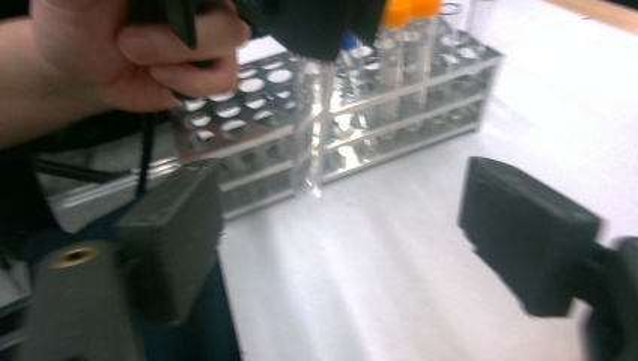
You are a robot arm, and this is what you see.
[request] the depth at pixel 366,194? Tell me briefly.
[reply] About 260 millimeters.
[request] the depth at pixel 68,238? Tell me briefly.
[reply] About 320 millimeters.
[request] the depth at pixel 29,66? Tell me briefly.
[reply] About 179 millimeters.
[request] the depth at pixel 422,74? Tell me briefly.
[reply] About 236 millimeters.
[request] the depth at pixel 408,137? Tell me briefly.
[reply] About 275 millimeters.
[request] the depth at pixel 175,14? Tell me briefly.
[reply] About 120 millimeters.
[request] Is the gap between the camera and pixel 562,324 smaller than 400 millimeters? Answer yes or no.
[reply] Yes.
[request] Using depth, how far is pixel 562,324 from pixel 366,194? Answer in a sentence.
[reply] My estimate is 144 millimeters.
